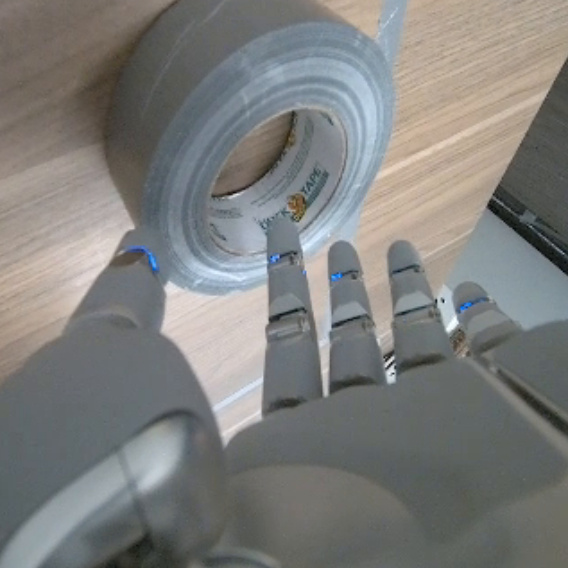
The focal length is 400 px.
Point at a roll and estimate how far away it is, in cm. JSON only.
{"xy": [246, 58], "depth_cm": 14.6}
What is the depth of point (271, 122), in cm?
23.1
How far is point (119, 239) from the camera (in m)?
0.228
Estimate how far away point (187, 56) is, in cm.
15.0
